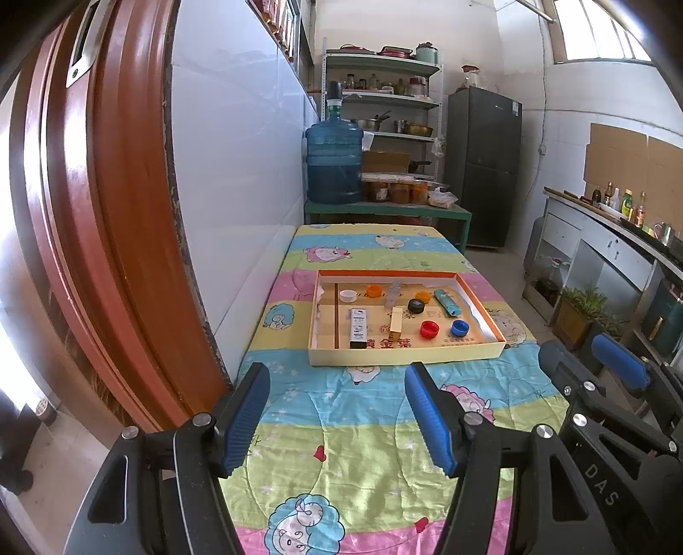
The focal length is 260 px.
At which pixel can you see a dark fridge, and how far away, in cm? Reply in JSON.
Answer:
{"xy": [483, 167], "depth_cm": 174.7}

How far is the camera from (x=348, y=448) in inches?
9.83

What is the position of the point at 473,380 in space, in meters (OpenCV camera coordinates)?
(0.190, 0.116, 0.322)

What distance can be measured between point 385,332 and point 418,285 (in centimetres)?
17.6

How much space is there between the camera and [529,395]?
28.6 cm

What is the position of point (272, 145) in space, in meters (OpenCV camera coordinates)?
(-0.149, -0.342, 0.505)

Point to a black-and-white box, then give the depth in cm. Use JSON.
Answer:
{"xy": [357, 328], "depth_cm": 39.9}

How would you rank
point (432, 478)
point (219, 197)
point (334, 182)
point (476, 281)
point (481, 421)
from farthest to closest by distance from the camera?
1. point (334, 182)
2. point (476, 281)
3. point (219, 197)
4. point (432, 478)
5. point (481, 421)

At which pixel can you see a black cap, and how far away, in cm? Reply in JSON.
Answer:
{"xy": [416, 305], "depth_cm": 44.7}

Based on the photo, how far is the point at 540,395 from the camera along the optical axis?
0.925 feet

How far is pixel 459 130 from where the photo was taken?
5.598ft

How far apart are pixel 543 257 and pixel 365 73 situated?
215.4 centimetres

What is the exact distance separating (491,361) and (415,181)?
105.3cm

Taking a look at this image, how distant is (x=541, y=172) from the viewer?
1.56 metres

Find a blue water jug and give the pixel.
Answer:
(333, 165)

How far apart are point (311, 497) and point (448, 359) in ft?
0.85

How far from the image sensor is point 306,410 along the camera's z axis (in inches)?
11.41

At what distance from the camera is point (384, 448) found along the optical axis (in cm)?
24.8

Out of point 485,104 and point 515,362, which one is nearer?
point 515,362

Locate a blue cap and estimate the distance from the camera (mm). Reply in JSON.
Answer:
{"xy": [460, 328], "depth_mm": 406}

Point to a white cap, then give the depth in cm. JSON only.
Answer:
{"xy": [348, 295], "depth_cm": 47.7}

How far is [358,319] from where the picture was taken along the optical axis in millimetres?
415

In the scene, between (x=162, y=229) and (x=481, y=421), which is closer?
(x=481, y=421)
